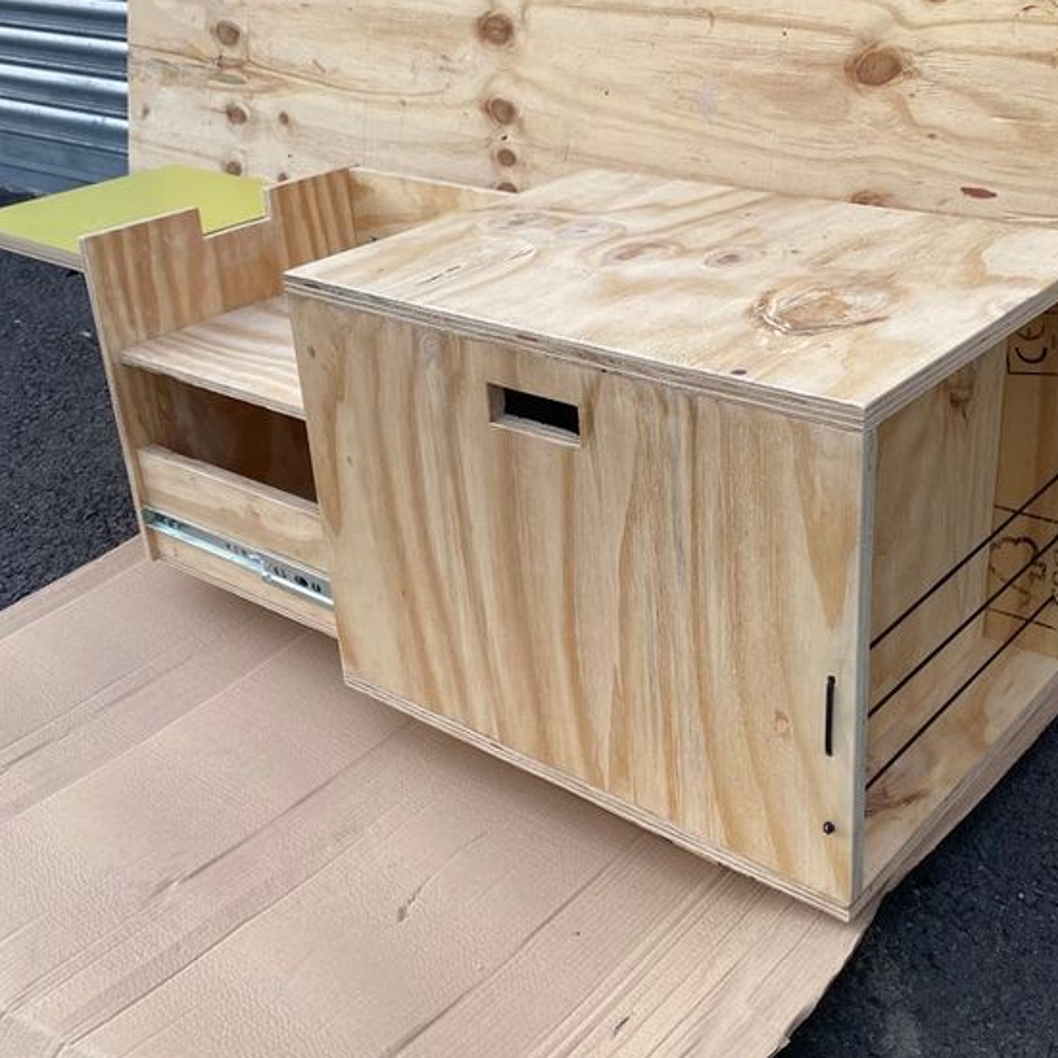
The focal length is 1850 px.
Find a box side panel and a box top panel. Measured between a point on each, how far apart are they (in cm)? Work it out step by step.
Box side panel: pixel (598, 580), depth ≈ 154.1 cm
Box top panel: pixel (721, 287), depth ≈ 156.1 cm
Difference across the image ≈ 26.9 cm
Depth difference = 156.1 - 154.1 = 2.0 cm
Distance = √(difference across the image² + depth difference²) = √(26.9² + 2.0²) = 27.0 cm
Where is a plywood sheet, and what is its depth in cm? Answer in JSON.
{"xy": [114, 210], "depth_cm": 240.2}
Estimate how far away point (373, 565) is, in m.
1.725
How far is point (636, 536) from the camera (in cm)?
149.4
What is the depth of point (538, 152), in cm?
216.7
